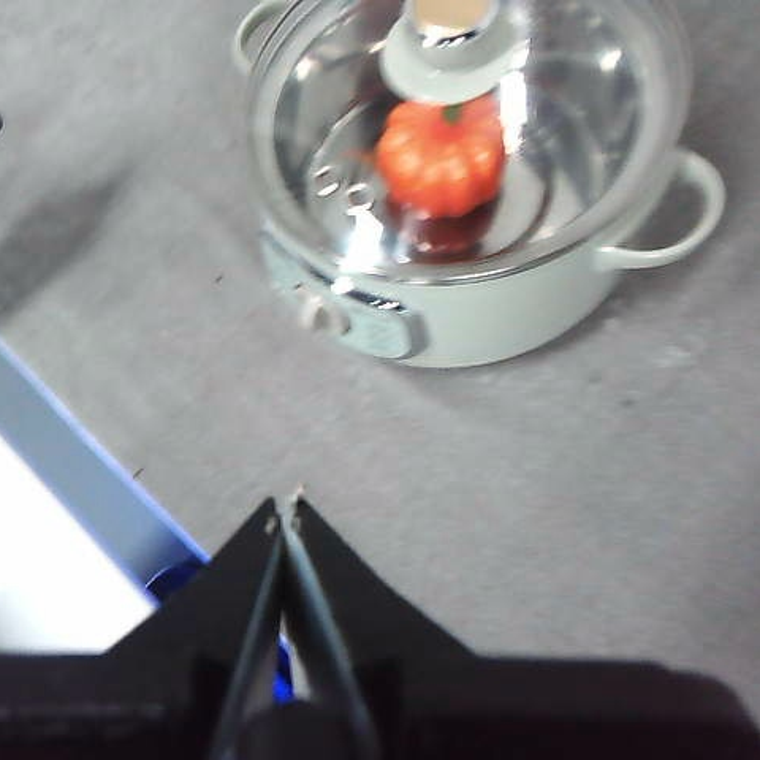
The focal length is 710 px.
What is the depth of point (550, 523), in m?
0.439
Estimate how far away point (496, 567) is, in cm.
43.7
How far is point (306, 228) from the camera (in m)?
0.397
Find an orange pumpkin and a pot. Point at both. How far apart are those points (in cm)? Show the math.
Orange pumpkin: pixel (439, 157), depth ≈ 42.9 cm
Pot: pixel (583, 79), depth ≈ 44.1 cm
Difference across the image ≈ 10.4 cm
Depth difference = 44.1 - 42.9 = 1.2 cm
Total distance = √(difference across the image² + depth difference²) = √(10.4² + 1.2²) = 10.5 cm
